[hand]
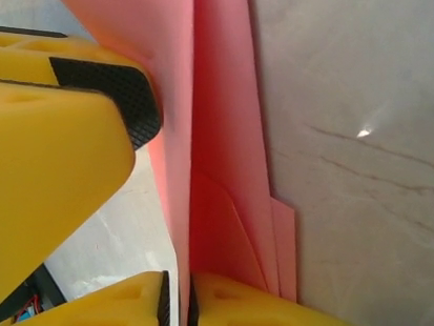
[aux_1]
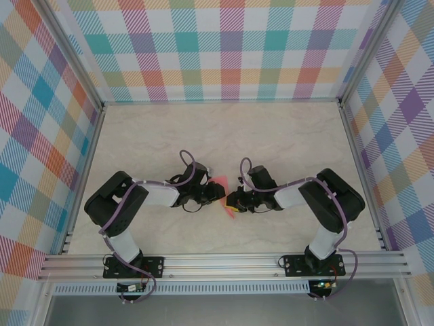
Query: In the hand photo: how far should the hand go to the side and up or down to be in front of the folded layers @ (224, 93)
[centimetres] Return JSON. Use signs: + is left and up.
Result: {"left_cm": -0.7, "up_cm": 4.8}
